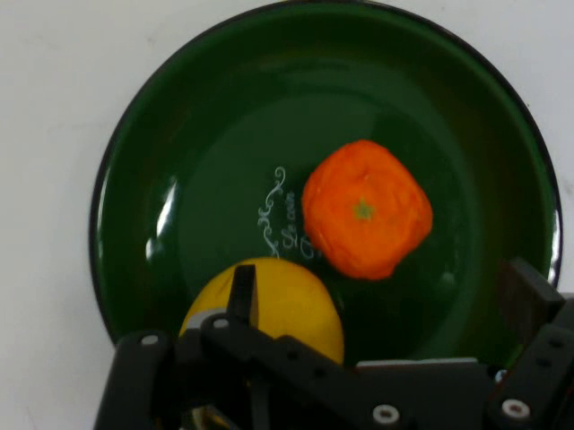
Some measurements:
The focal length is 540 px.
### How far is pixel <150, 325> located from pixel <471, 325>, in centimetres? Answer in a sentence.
The vector from pixel <150, 325> to pixel <471, 325> has a length of 16.1 centimetres.

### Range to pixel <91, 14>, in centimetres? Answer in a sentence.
Pixel <91, 14> appears at a camera distance of 33.6 centimetres.

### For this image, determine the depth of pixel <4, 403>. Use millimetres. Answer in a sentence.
Along the camera's viewing axis, pixel <4, 403> is 310 millimetres out.

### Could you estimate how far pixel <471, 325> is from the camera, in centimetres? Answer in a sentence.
Pixel <471, 325> appears at a camera distance of 26.4 centimetres.

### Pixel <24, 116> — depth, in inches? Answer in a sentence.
The camera is separated from pixel <24, 116> by 13.1 inches.

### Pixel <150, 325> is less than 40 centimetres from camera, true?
yes

